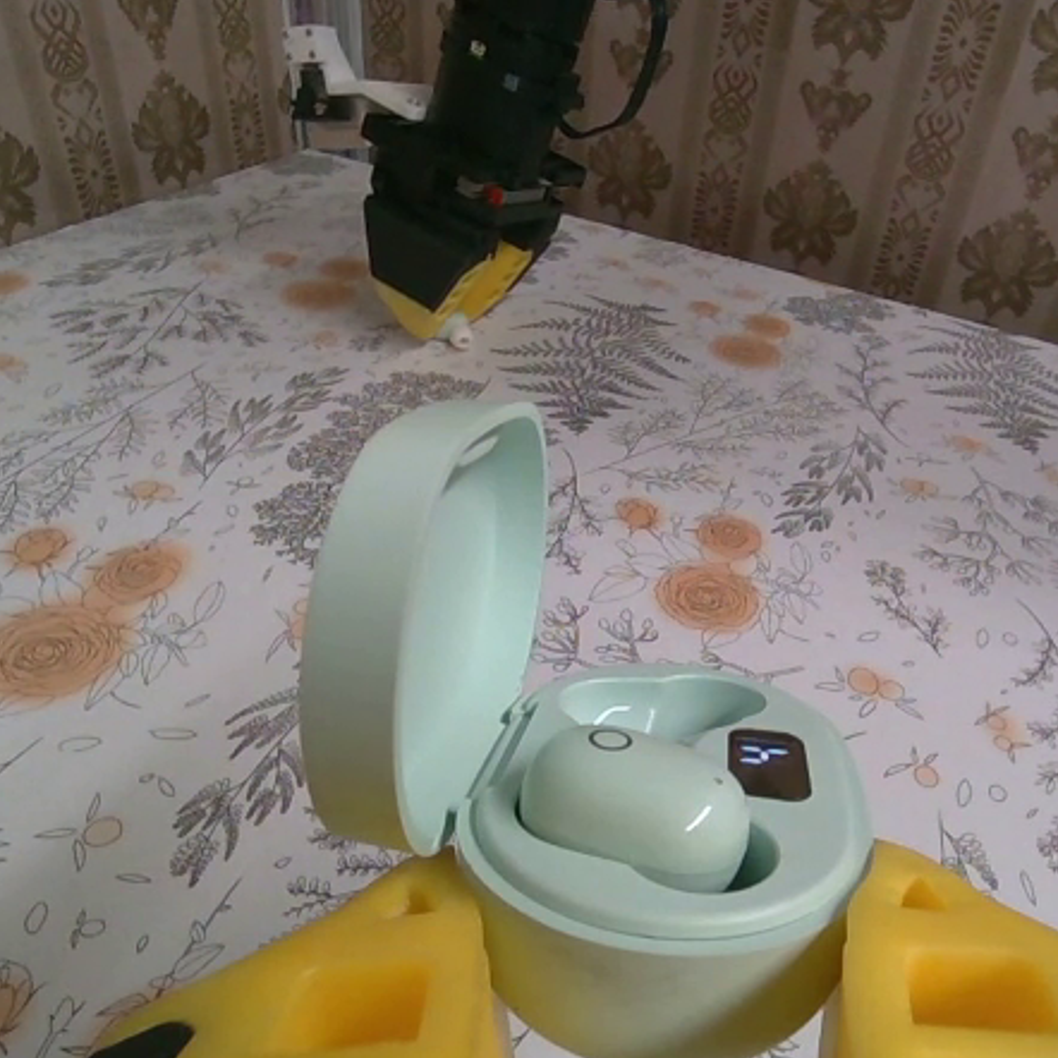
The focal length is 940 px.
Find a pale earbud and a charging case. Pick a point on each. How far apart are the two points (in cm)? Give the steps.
Pale earbud: pixel (613, 793), depth ≈ 8.1 cm
Charging case: pixel (645, 975), depth ≈ 7.3 cm
Difference across the image ≈ 1.3 cm
Depth difference = 8.1 - 7.3 = 0.8 cm
Straight-line distance = √(difference across the image² + depth difference²) = √(1.3² + 0.8²) = 1.5 cm
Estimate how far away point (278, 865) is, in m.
0.24
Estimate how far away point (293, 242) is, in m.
0.57
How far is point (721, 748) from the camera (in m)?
0.10
